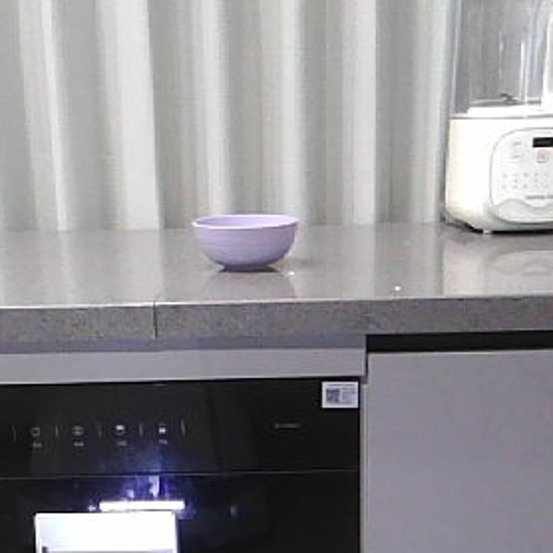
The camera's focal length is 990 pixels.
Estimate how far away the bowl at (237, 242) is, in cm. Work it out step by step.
Physical size ≈ 11.8 cm
Edges: (197, 242), (291, 242)
Size in pixels = 291 - 197 = 94 px
Distance = focal length × physical size / size in pixels = 990 × 11.8 / 94 = 124.3 cm
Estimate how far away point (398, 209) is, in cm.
169.7
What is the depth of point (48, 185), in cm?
166.0
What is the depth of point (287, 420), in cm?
110.6
